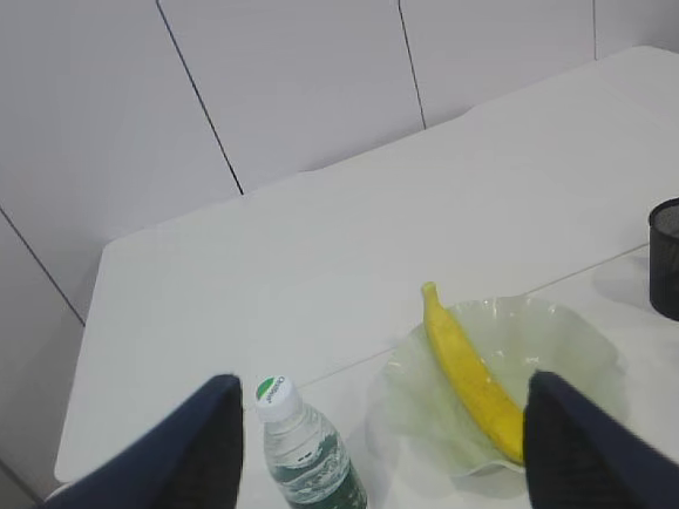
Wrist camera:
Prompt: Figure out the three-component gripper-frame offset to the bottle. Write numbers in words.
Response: two inches left; nine inches down; nine inches forward

